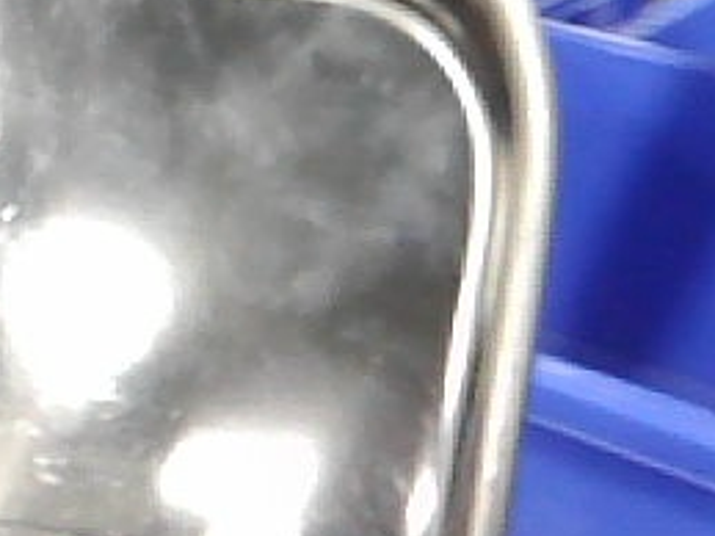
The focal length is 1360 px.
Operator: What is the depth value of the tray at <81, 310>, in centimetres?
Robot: Around 17.9 cm.
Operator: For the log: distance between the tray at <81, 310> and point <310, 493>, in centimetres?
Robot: Around 4.0 cm.
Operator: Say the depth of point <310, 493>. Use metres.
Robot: Around 0.164 m.
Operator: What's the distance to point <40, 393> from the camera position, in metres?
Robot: Around 0.179 m.
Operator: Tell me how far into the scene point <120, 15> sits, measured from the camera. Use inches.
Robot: Around 7.0 in.
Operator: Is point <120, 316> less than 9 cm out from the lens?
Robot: No.
